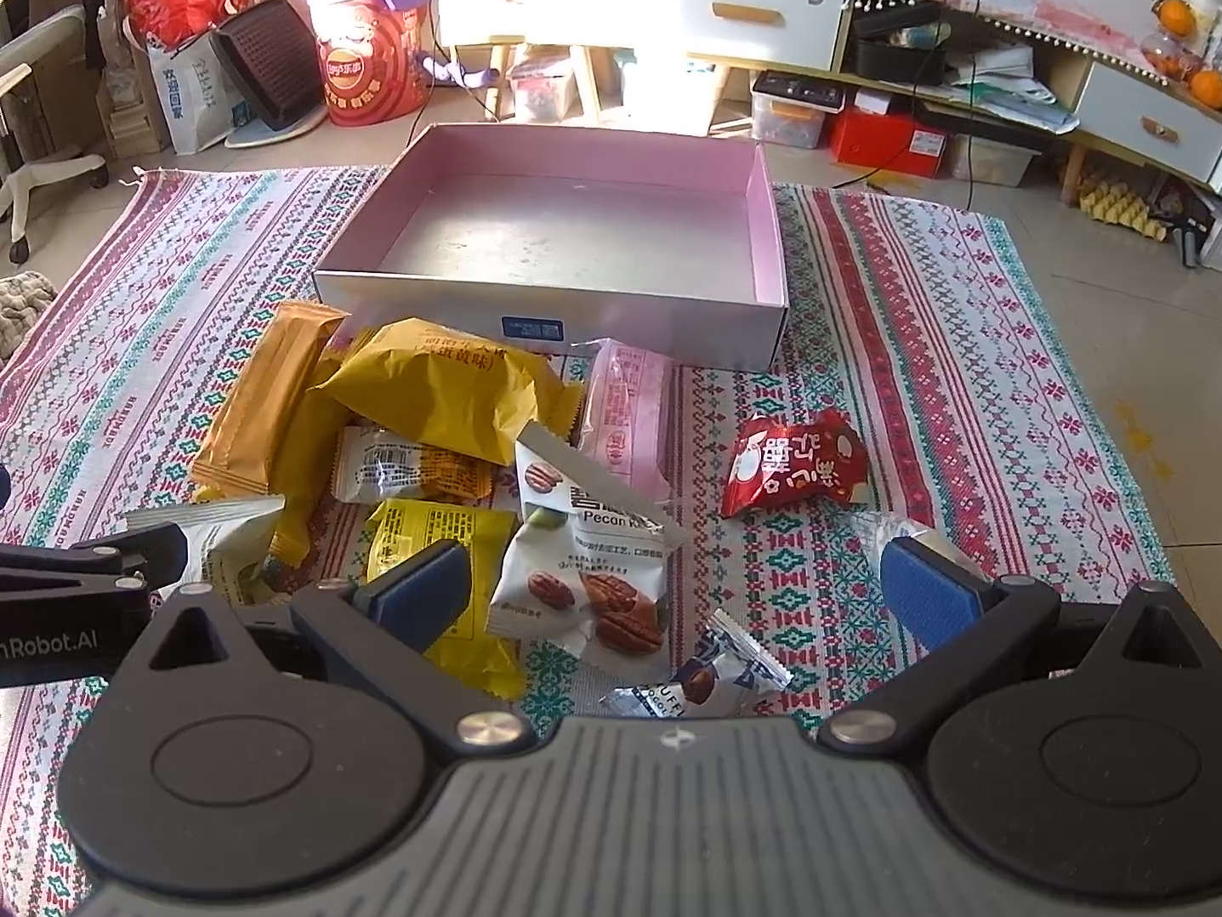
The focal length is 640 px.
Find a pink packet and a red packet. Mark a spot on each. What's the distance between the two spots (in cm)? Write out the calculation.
Pink packet: pixel (626, 414), depth ≈ 27.0 cm
Red packet: pixel (796, 465), depth ≈ 25.5 cm
Gap across the image ≈ 7.3 cm
Depth gap = 27.0 - 25.5 = 1.5 cm
Total distance = sqrt(gap across the image^2 + depth gap^2) = sqrt(7.3^2 + 1.5^2) = 7.5 cm
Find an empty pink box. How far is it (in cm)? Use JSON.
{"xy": [766, 227], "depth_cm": 36.9}
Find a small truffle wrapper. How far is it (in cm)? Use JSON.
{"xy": [707, 678], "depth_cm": 20.0}
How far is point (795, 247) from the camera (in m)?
0.416
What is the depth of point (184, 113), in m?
1.075
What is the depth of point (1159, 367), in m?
0.930
